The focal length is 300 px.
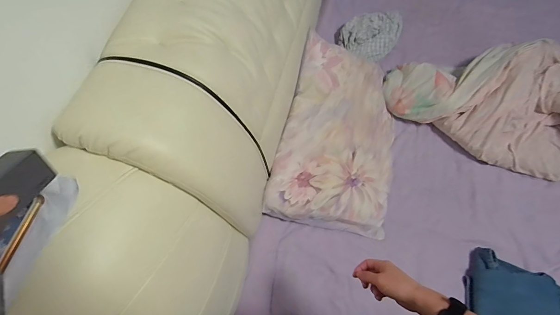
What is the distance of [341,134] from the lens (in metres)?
0.986

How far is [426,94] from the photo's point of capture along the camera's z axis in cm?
107.7

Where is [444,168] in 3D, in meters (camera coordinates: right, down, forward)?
(0.600, 0.040, 1.089)

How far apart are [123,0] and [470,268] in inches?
47.51

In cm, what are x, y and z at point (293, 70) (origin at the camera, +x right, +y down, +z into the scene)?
(4.5, -28.7, 98.9)

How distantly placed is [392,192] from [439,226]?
18.3 cm

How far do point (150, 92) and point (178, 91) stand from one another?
0.050 m

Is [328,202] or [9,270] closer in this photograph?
[9,270]

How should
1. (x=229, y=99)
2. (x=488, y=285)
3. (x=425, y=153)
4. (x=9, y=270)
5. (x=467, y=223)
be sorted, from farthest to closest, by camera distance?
(x=425, y=153), (x=467, y=223), (x=488, y=285), (x=229, y=99), (x=9, y=270)

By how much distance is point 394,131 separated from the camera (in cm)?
112.9

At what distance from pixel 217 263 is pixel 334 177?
1.489ft

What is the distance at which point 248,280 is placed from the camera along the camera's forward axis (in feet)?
2.940

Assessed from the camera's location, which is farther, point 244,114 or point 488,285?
point 488,285

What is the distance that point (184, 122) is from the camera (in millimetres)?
566

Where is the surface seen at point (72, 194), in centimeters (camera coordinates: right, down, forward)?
(-30.5, 5.5, 44.0)

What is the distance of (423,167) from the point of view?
3.556 ft

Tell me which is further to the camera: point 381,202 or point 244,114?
point 381,202

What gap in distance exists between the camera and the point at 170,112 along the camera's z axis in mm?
555

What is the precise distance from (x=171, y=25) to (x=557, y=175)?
1.309 meters

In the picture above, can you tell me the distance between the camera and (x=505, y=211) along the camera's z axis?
1.026 m

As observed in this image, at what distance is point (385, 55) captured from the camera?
4.077ft

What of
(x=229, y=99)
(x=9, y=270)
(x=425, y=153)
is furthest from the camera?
(x=425, y=153)

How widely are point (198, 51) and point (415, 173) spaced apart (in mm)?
837
